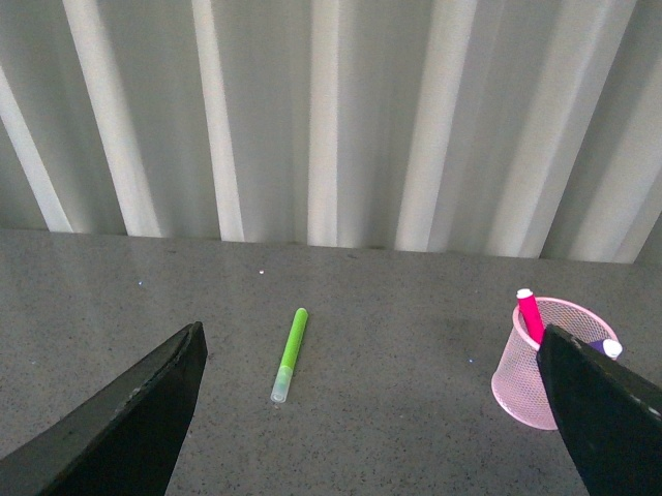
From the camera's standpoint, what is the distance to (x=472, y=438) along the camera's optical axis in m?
0.39

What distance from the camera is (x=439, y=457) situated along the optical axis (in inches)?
14.66

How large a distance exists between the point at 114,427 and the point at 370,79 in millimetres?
558

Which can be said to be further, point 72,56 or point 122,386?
point 72,56

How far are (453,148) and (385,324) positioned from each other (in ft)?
0.88

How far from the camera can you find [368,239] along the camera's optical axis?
0.70m

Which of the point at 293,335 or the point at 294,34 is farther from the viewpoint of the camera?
the point at 294,34

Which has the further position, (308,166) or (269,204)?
(269,204)

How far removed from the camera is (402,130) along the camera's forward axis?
60.3 centimetres

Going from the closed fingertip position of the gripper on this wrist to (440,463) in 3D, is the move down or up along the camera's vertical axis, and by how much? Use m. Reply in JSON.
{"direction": "down", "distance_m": 0.167}

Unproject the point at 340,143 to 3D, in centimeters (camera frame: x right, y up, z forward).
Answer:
(1.4, 15.2, 56.9)

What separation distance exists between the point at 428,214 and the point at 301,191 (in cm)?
20.3

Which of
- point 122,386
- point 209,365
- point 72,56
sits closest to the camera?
point 122,386

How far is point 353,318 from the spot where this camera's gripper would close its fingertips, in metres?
0.43

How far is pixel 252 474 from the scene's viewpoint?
35.1 cm

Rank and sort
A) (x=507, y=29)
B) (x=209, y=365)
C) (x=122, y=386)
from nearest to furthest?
(x=122, y=386), (x=209, y=365), (x=507, y=29)

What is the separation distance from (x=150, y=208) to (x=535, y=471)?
0.61m

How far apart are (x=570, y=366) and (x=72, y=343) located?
1.730ft

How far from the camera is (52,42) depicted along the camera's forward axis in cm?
55.6

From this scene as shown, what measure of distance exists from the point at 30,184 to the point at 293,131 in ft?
1.42

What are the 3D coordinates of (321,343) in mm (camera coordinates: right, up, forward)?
(-11, -107, 489)

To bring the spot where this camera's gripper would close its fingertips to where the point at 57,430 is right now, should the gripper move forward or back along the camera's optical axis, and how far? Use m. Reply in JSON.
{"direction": "back", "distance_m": 0.038}

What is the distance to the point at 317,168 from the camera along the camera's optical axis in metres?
0.61

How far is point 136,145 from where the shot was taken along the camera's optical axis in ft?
1.96

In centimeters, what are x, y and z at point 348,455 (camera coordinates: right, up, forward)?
(1.6, -18.2, 37.0)

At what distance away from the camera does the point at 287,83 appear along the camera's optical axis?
0.57 m

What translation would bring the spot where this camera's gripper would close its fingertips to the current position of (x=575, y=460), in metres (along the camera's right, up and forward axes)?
(0.043, -0.023, -0.015)
